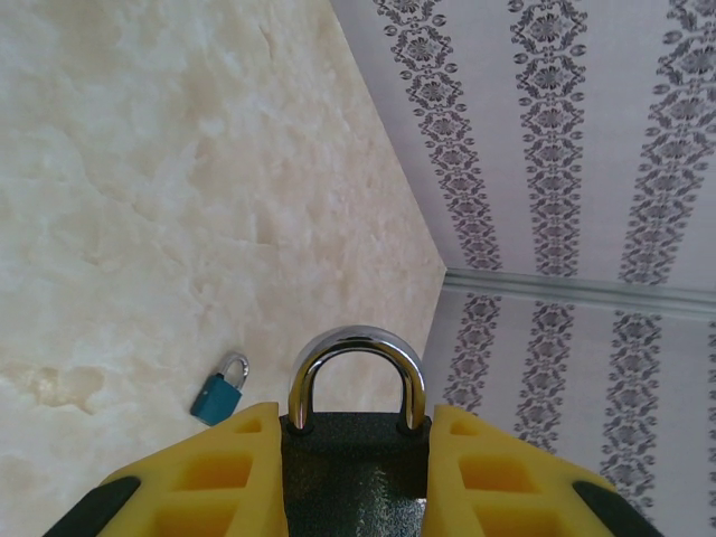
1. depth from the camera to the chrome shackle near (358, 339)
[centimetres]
I'd estimate 8.1 centimetres.
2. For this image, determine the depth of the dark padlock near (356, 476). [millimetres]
Roughly 84 millimetres from the viewpoint.
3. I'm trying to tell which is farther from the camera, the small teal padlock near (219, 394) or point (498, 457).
The small teal padlock near (219, 394) is the more distant one.
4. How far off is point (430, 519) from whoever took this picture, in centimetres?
Maybe 7.0 centimetres.
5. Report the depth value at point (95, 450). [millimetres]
280 millimetres or so.
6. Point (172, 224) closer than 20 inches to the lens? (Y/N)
Y
